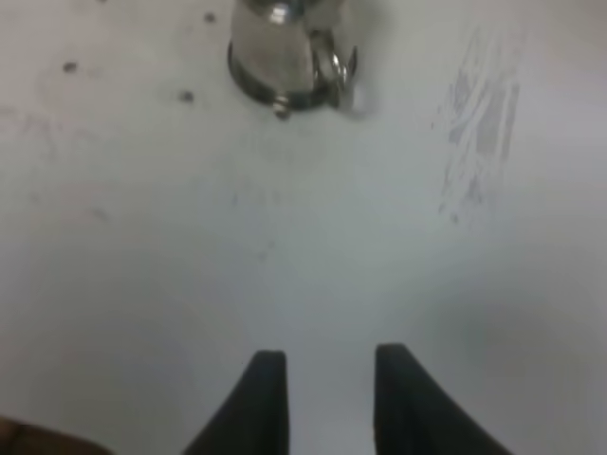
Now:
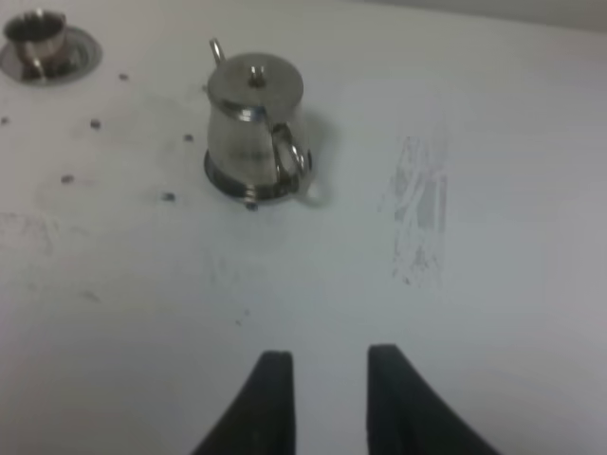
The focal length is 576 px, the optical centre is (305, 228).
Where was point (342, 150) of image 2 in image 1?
[395, 42]
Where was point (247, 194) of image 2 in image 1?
[277, 100]
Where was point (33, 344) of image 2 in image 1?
[39, 269]
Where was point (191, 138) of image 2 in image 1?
[213, 19]
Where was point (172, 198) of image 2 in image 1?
[190, 99]
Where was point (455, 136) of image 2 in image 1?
[536, 29]
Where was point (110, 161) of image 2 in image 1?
[119, 45]
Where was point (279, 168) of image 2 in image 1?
[317, 74]
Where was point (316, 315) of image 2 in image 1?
[348, 255]
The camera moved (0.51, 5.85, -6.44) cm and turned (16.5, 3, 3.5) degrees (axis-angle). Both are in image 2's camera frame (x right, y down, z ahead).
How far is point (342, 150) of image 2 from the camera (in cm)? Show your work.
In image 1: (395, 42)
Lens distortion: small
Without the rotation = (395, 42) rotated by (-16.5, -3, -3.5) degrees = (355, 211)
Shift in y = 211 − 150 = 61 px
Pixels from centre = 211 − 228 = -17 px
Depth = (focal length × move down − pixels from centre × move ahead) / shift = (576 × 5.85 − (-17) × (-6.44)) / 61 = (3369.6 − 109.48) / 61 = 3260.12 / 61 = 53.4 cm
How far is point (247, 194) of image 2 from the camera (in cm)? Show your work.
In image 1: (277, 100)
Lens distortion: small
Without the rotation = (277, 100) rotated by (-16.5, -3, -3.5) degrees = (245, 271)
Shift in y = 271 − 194 = 77 px
Pixels from centre = 271 − 228 = 43 px
Depth = (focal length × move down − pixels from centre × move ahead) / shift = (576 × 5.85 − 43 × (-6.44)) / 77 = (3369.6 − (-276.92)) / 77 = 3646.52 / 77 = 47.4 cm
